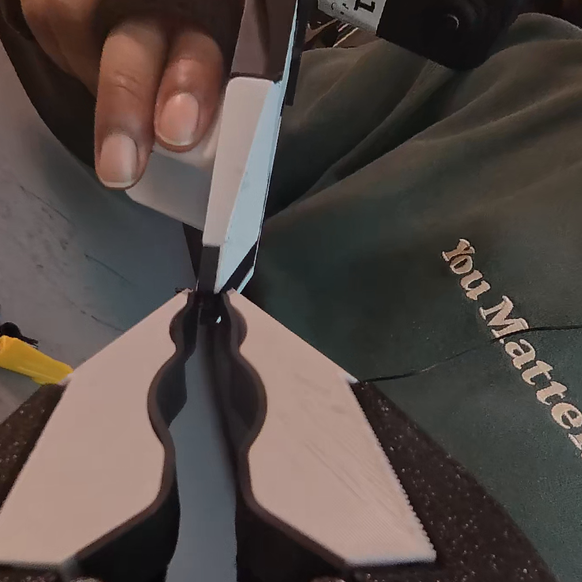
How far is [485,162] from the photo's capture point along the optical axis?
1.025 ft

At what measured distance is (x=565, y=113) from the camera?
1.047 feet

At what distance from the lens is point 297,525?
0.216ft

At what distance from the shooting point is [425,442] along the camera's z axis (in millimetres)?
85

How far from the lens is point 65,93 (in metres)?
0.242

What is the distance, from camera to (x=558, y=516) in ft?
0.701

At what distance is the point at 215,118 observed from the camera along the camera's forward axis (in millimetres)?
153

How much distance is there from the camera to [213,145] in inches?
5.87

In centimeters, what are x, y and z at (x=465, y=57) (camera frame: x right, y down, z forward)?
(6.9, -9.5, 22.3)

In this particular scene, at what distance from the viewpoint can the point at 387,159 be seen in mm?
327
